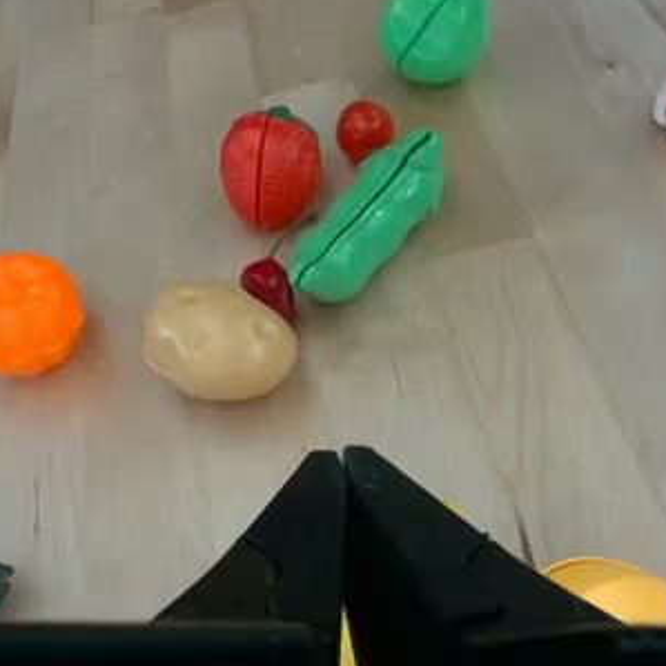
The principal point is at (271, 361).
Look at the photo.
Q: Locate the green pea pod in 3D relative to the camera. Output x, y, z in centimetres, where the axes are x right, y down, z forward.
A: (4.5, -6.3, 27.4)
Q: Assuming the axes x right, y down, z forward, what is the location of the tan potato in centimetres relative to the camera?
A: (-1.6, -0.6, 24.7)
